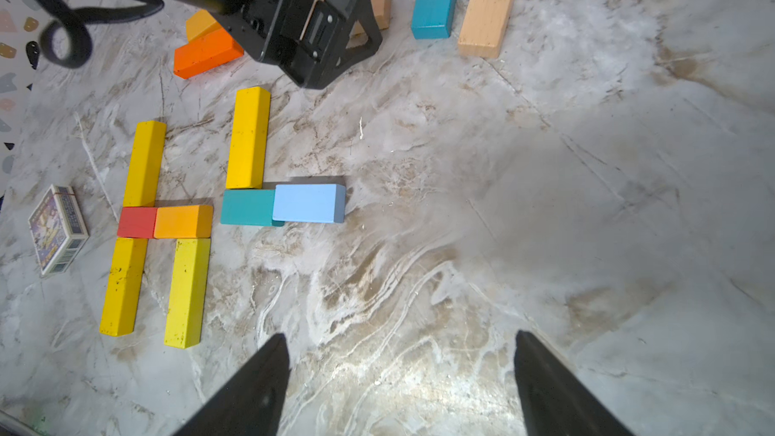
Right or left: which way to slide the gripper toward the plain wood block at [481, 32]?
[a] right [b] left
a
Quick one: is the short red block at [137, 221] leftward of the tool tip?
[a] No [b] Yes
b
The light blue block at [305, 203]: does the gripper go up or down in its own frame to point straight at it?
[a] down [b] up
a
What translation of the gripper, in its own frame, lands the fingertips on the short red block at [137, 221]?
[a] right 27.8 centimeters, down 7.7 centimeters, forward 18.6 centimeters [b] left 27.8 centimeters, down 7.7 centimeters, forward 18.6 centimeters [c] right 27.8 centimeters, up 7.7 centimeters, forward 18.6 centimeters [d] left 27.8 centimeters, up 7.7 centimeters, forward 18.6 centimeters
b
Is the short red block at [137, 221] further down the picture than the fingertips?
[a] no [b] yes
a
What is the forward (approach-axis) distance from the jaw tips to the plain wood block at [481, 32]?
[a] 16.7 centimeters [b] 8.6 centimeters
a
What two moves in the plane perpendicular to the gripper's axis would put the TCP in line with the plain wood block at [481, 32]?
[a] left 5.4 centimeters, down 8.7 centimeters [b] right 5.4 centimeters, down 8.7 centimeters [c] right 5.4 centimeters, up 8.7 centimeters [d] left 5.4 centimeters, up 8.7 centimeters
c
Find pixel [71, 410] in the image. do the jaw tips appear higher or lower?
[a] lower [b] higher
b
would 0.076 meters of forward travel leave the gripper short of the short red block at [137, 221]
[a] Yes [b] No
a
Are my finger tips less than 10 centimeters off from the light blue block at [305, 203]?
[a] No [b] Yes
a
